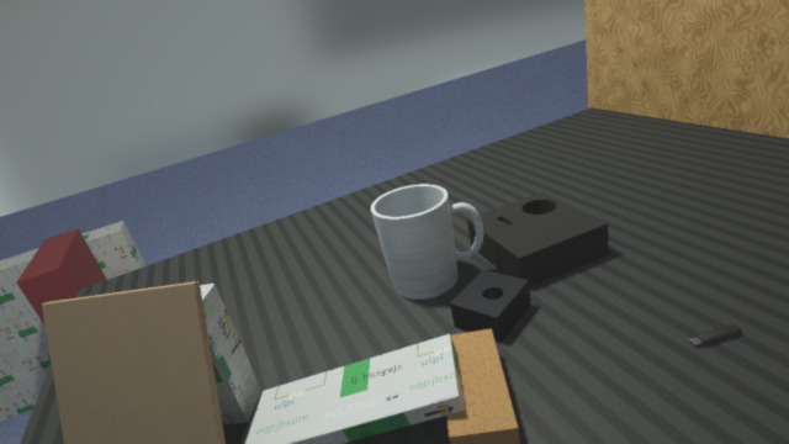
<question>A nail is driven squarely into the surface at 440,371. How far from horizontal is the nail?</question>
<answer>approximately 80°</answer>
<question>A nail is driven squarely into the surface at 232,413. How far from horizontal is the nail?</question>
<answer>approximately 0°</answer>
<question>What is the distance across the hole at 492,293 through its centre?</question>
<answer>approximately 23 mm</answer>
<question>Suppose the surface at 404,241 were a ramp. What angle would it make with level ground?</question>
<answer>approximately 89°</answer>
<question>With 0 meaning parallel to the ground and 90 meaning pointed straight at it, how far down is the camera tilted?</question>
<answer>approximately 25°</answer>
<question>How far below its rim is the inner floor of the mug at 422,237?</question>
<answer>approximately 113 mm</answer>
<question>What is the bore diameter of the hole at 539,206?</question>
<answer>approximately 46 mm</answer>
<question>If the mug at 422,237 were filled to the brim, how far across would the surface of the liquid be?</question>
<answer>approximately 86 mm</answer>
